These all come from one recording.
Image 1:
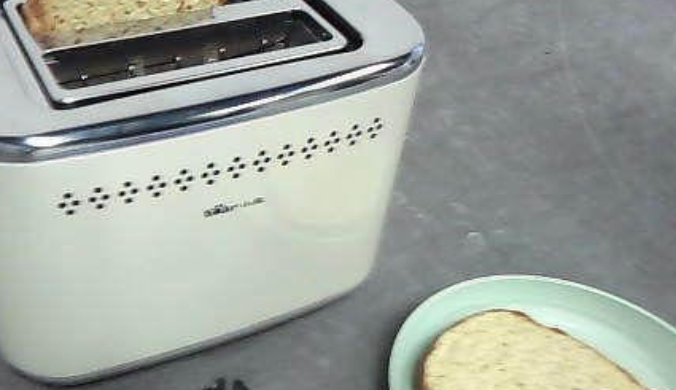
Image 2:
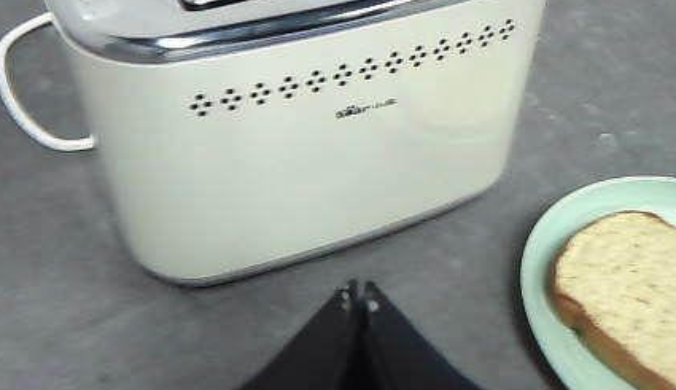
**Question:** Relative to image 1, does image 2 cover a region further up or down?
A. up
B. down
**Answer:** B

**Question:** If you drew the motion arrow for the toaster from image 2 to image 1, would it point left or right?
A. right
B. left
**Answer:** B

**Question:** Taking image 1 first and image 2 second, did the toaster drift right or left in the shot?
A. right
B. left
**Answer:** A

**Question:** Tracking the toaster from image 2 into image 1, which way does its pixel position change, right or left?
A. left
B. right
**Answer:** A

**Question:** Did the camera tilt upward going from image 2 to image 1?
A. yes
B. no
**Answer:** A

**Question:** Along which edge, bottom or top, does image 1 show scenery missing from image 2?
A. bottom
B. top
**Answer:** B

